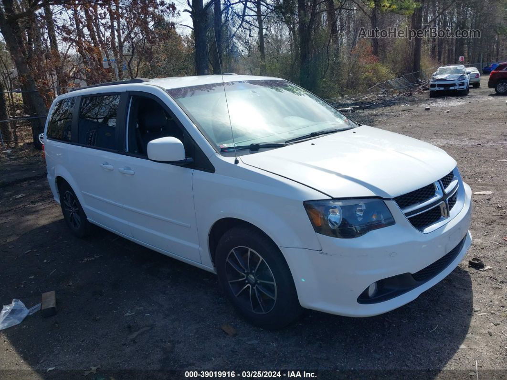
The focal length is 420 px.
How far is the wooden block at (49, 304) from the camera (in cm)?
382.0
